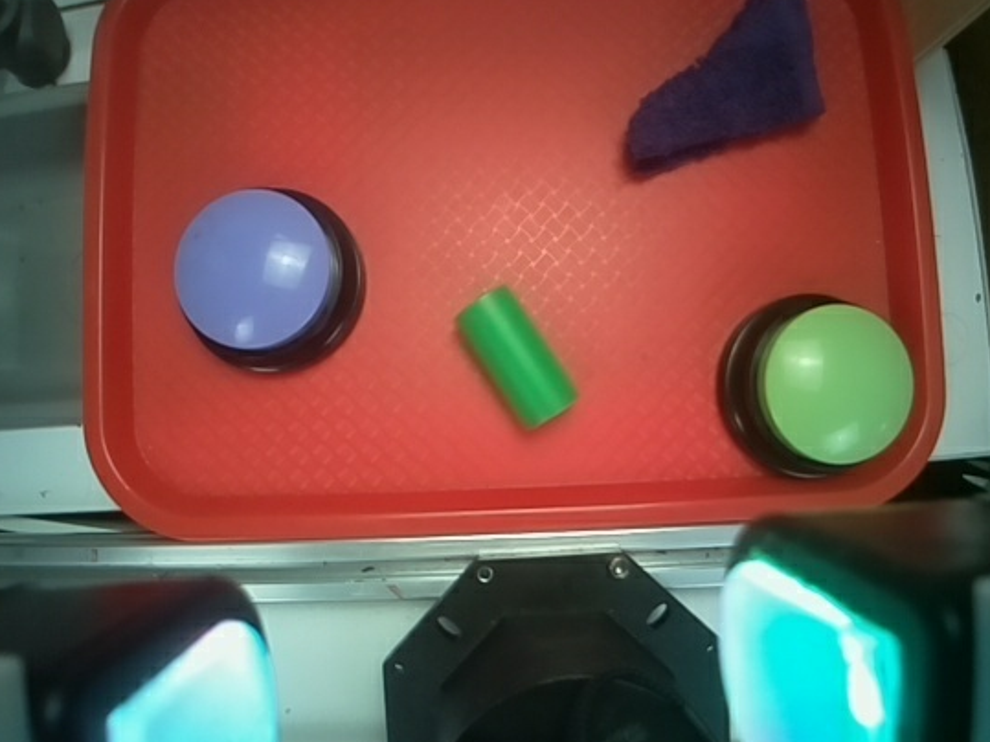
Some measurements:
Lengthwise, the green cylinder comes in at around sixty-five millimetres.
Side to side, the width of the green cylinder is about thirty-two millimetres.
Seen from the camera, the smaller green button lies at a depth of two hundred fifty-six millimetres.
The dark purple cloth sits two hundred eighty millimetres from the camera.
